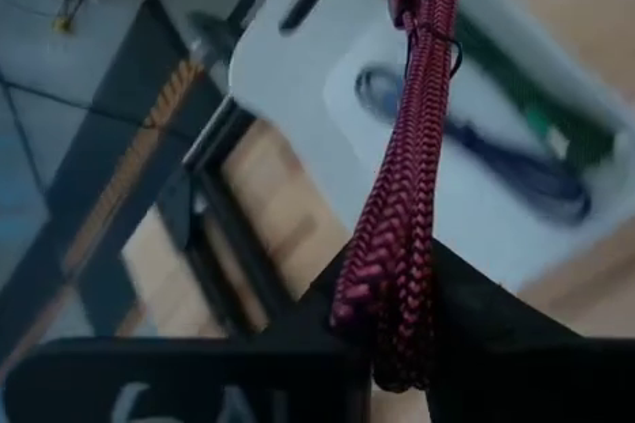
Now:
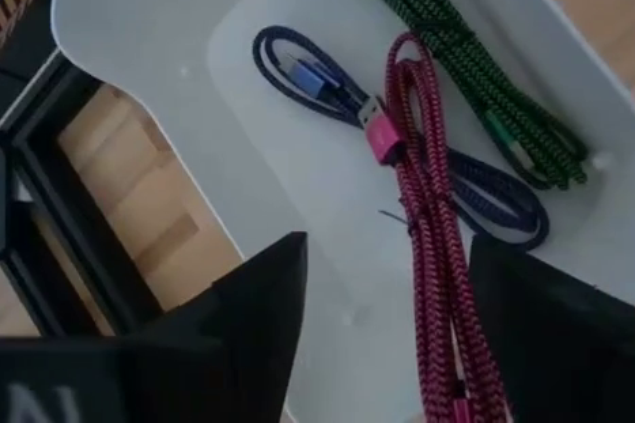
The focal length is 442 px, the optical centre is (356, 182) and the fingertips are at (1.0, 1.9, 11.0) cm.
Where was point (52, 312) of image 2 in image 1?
[218, 294]
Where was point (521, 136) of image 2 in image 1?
[559, 119]
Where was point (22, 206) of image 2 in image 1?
[197, 217]
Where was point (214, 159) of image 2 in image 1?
[326, 165]
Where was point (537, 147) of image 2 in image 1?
[573, 125]
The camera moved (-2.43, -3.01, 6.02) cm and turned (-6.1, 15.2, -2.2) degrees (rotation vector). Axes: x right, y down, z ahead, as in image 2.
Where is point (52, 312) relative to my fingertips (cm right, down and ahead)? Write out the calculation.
Match in image 1: (218, 294)
Lens distortion: small
Corrected for the turn = (218, 294) rotated by (6.1, -15.2, 2.2) degrees = (75, 248)
Shift in y = 248 - 312 = -64 px
Pixels from centre = 248 - 182 = 66 px
Depth = (focal length * move down - pixels from centre * move ahead) / shift = (442 * (-3.01) - 66 * 6.02) / (-64) = (-1330.42 - 397.32) / (-64) = -1727.74 / (-64) = 27.0 cm
Right of the camera ~ -18.9 cm
Down from the camera ~ 8.0 cm
Offset = (right, down, depth) - fingertips = (-18.9, 8.0, 27.0) - (1.0, 1.9, 11.0) = (-19.9, 6.1, 16.0) cm
Between the fingers? no
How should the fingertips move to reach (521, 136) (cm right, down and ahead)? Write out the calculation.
Match in image 1: (559, 119)
Lens distortion: small
Corrected for the turn = (559, 119) rotated by (6.1, -15.2, 2.2) degrees = (435, 82)
Shift in x = 435 - 521 = -86 px
Pixels from centre = 435 - 356 = 79 px
Depth = (focal length * move right - pixels from centre * move ahead) / shift = (442 * (-2.43) - 79 * 6.02) / (-86) = (-1074.06 - 475.58) / (-86) = -1549.64 / (-86) = 18.0 cm
Right of the camera = (x - centre x) * depth / focal length = (521 - 356) * 18.0 / 442 = 6.7 cm
Down from the camera = (y - centre y) * depth / focal length = (136 - 182) * 18.0 / 442 = -1.9 cm
Offset = (right, down, depth) - fingertips = (6.7, -1.9, 18.0) - (1.0, 1.9, 11.0) = (5.7, -3.8, 7.0) cm
Between the fingers? no
